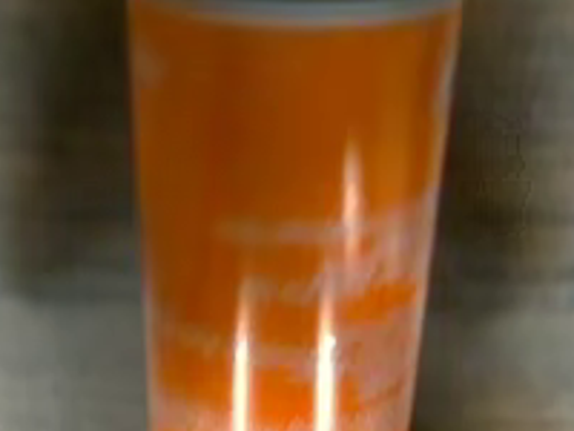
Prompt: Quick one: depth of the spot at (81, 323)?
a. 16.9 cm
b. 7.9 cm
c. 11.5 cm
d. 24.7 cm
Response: c

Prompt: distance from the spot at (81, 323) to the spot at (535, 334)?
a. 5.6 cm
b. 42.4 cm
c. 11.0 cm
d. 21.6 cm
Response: a

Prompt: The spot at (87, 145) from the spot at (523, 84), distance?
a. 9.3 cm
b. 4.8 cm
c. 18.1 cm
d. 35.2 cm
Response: b

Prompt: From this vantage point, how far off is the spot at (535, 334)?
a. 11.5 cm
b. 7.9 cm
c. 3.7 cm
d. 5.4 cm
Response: a

